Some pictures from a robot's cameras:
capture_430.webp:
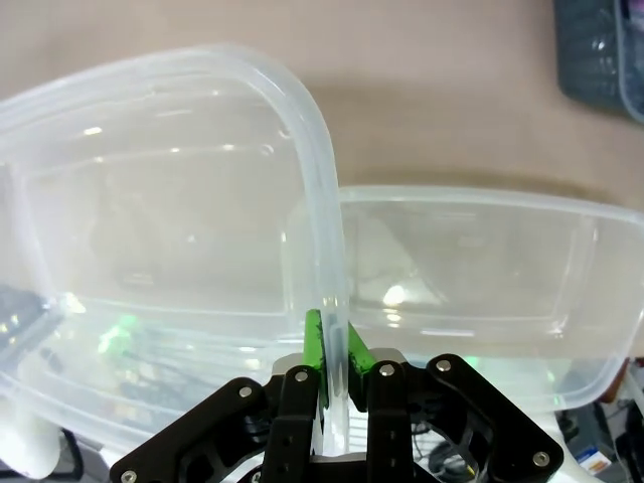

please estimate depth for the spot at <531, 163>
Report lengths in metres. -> 0.303
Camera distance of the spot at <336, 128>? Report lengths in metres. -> 0.324
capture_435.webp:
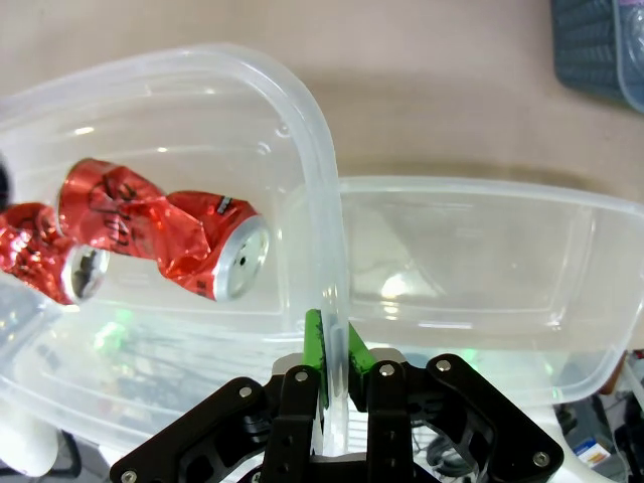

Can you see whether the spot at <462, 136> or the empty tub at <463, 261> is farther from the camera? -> empty tub at <463, 261>
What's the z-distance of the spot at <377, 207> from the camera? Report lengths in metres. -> 0.346
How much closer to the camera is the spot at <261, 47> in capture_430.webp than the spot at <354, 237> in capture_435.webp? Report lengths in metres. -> 0.058
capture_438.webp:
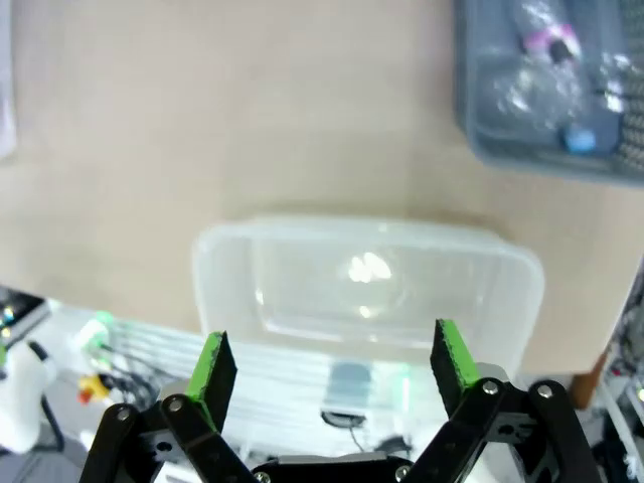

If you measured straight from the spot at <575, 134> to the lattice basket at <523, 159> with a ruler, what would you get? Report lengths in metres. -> 0.152
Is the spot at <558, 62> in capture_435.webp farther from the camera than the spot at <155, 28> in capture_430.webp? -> Nope
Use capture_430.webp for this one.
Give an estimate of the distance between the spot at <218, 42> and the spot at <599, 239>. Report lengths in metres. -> 0.443
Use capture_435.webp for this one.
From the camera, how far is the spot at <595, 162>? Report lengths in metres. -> 0.286
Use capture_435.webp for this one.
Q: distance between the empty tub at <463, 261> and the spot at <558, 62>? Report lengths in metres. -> 0.221
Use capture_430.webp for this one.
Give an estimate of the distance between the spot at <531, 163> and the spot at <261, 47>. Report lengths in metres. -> 0.278
